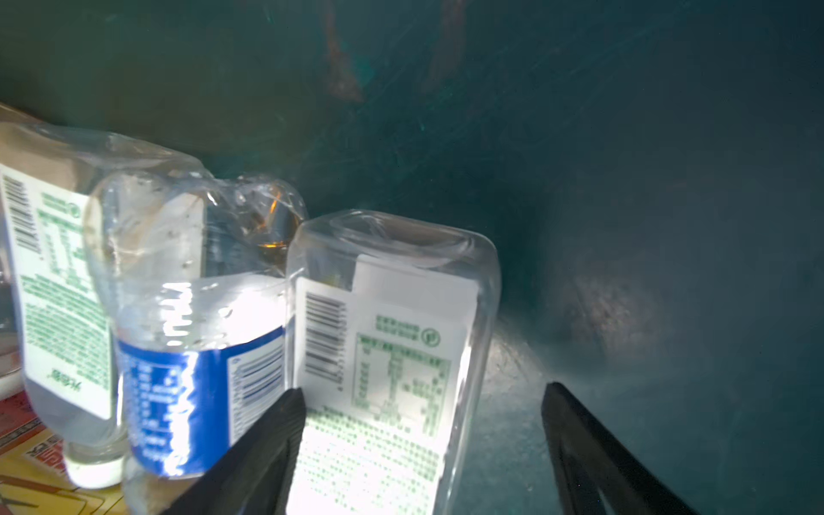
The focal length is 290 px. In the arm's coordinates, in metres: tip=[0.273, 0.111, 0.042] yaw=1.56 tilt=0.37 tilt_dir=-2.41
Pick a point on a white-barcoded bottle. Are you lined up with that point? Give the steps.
White-barcoded bottle: pixel (392, 339)
Going straight down, the gripper lands at: (411, 400)
Error right in the image ≈ -0.003 m
Error up in the image ≈ 0.025 m
Image right, in the arm's axes = (cos(yaw), sin(yaw)) = (cos(1.56), sin(1.56)) = (0.011, 1.000)
Image up, in the arm's axes = (-sin(yaw), cos(yaw)) = (-1.000, 0.011)
Move = error right × image right + error up × image up = -0.003 × (0.011, 1.000) + 0.025 × (-1.000, 0.011) = (-0.025, -0.003) m
Goal = tip + move = (0.273, 0.111) + (-0.025, -0.003) = (0.248, 0.108) m
Length of the move = √((-0.025)² + (-0.003)²) = 0.025 m
Lined up (within 0.02 m)? 0.025 ≥ 0.02, so no
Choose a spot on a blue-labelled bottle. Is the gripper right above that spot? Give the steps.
Blue-labelled bottle: pixel (196, 356)
Going straight down, the gripper lands at: (411, 400)
Error right in the image ≈ -0.061 m
Error up in the image ≈ 0.017 m
Image right, in the arm's axes = (cos(yaw), sin(yaw)) = (cos(1.56), sin(1.56)) = (0.011, 1.000)
Image up, in the arm's axes = (-sin(yaw), cos(yaw)) = (-1.000, 0.011)
Move = error right × image right + error up × image up = -0.061 × (0.011, 1.000) + 0.017 × (-1.000, 0.011) = (-0.018, -0.061) m
Goal = tip + move = (0.273, 0.111) + (-0.018, -0.061) = (0.255, 0.050) m
Length of the move = √((-0.018)² + (-0.061)²) = 0.064 m
Lined up (within 0.02 m)? 0.064 ≥ 0.02, so no
